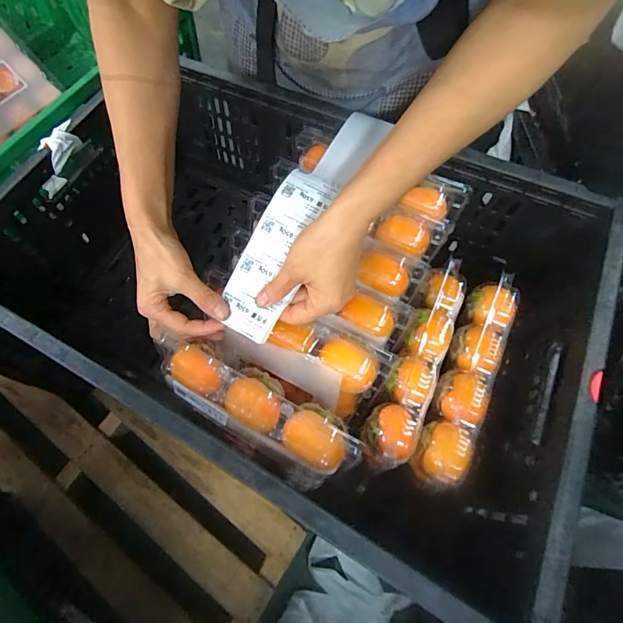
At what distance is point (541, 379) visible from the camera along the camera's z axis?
0.428 metres

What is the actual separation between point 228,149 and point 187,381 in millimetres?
385

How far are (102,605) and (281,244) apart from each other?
0.814 metres

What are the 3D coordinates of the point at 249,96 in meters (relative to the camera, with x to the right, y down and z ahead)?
(-0.082, -0.279, 0.485)

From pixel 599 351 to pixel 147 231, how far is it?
39.6 cm

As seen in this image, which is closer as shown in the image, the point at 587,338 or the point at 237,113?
the point at 587,338

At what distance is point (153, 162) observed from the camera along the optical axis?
13.89 inches

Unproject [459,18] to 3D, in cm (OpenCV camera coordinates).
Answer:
(13.1, -26.7, 35.9)

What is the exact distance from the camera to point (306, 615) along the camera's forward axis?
0.919m

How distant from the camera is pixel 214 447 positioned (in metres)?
0.322

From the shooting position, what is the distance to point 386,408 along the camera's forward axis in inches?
16.26

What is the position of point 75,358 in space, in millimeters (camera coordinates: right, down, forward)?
(-206, 39, 332)

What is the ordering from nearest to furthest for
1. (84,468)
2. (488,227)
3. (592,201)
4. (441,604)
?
1. (441,604)
2. (592,201)
3. (488,227)
4. (84,468)

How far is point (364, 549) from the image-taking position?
307 mm

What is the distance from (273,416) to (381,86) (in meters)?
0.362

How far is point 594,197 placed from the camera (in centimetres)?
42.8

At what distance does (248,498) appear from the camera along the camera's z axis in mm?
921

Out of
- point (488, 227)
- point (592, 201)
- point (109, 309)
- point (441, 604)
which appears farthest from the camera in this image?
point (109, 309)

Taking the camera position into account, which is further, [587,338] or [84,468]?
[84,468]

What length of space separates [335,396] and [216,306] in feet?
0.489

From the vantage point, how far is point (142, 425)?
0.930m

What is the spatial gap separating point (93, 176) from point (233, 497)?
722 millimetres

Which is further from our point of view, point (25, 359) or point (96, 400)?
point (96, 400)
